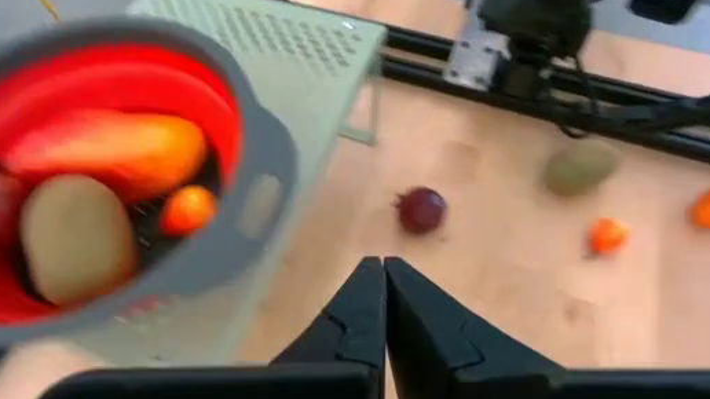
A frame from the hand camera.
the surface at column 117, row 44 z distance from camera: 0.274 m
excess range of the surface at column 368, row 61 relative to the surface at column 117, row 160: 0.111 m
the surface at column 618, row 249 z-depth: 0.438 m
